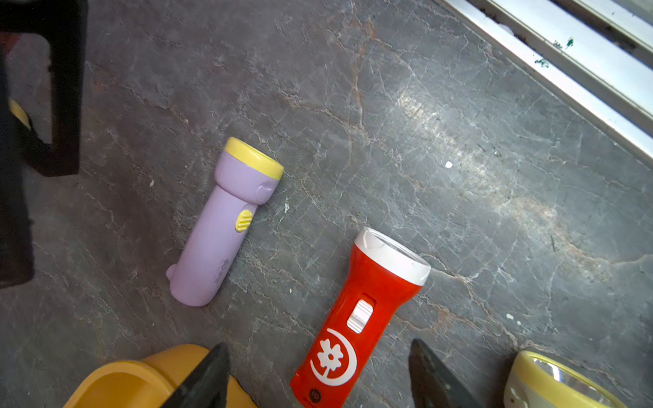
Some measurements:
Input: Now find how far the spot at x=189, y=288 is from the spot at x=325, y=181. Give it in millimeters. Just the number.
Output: 127
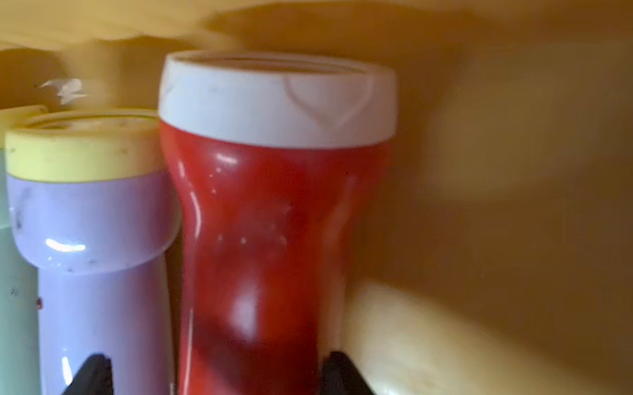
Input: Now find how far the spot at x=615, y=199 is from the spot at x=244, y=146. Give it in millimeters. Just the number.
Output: 72
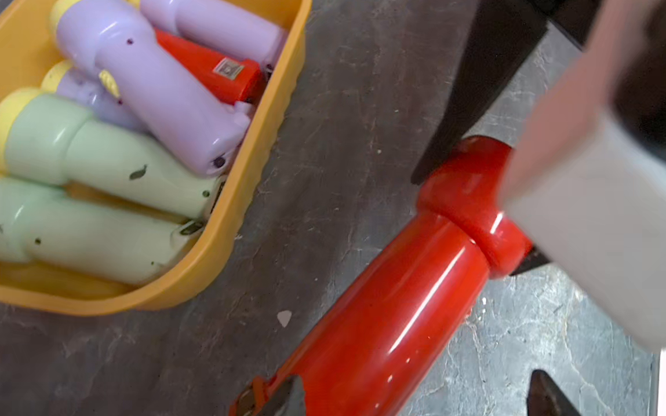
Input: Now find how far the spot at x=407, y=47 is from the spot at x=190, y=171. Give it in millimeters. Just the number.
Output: 201
